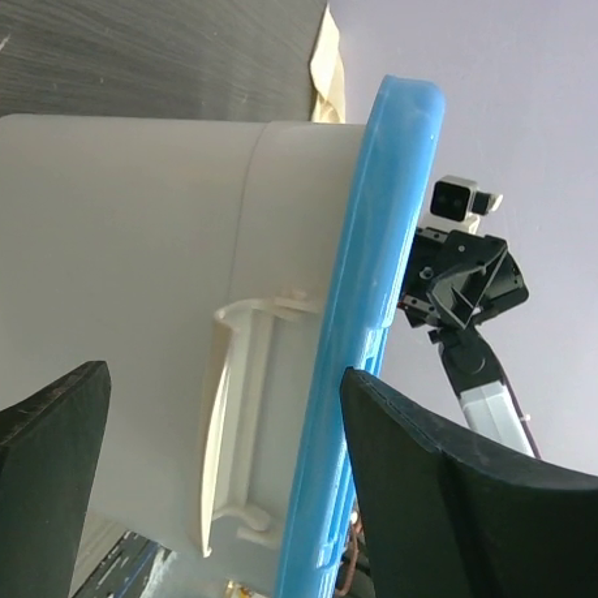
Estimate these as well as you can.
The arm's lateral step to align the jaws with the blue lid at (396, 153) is 0.048 m right.
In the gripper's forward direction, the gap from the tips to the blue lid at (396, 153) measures 0.043 m.
